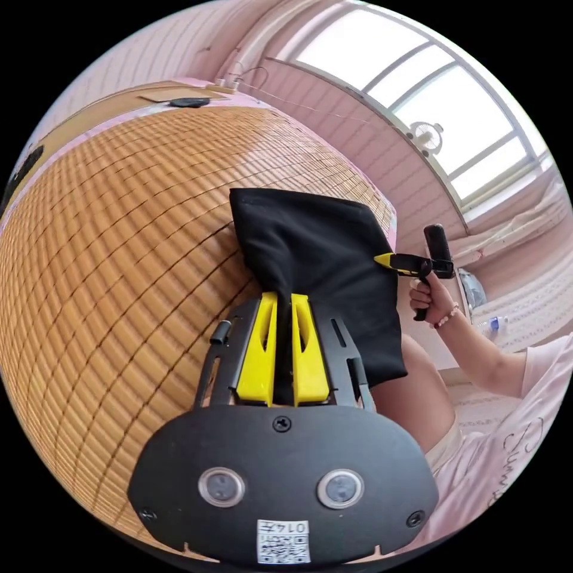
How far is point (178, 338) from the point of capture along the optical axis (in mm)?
149

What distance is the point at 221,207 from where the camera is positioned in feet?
0.737

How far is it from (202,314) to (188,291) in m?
0.030

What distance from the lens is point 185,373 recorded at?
0.459 ft

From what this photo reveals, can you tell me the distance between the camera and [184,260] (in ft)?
0.578

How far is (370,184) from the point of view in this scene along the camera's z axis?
0.646 m

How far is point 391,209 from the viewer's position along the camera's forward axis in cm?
65.9

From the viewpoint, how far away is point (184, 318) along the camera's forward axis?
0.158 meters

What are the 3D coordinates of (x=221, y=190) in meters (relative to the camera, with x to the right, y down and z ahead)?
(-0.112, -0.169, 0.236)

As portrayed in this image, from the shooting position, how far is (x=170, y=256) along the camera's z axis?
169 mm

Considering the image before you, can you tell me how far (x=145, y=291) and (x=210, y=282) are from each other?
0.077m

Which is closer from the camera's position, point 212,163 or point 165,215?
point 165,215

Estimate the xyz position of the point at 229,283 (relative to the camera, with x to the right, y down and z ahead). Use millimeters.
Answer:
(-71, -12, 195)

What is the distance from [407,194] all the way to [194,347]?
149.8cm

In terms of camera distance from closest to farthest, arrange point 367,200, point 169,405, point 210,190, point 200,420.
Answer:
1. point 200,420
2. point 169,405
3. point 210,190
4. point 367,200

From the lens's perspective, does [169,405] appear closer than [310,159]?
Yes

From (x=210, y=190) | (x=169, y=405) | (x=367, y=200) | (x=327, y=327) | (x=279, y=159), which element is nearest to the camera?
(x=327, y=327)

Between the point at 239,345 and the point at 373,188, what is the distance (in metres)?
0.884

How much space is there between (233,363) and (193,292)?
0.132 m

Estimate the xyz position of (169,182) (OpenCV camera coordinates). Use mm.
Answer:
(-190, -176, 194)

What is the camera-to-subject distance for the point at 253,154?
1.034 ft

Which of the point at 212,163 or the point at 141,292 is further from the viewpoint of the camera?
the point at 212,163

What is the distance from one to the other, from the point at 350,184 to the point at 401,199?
87.2 cm
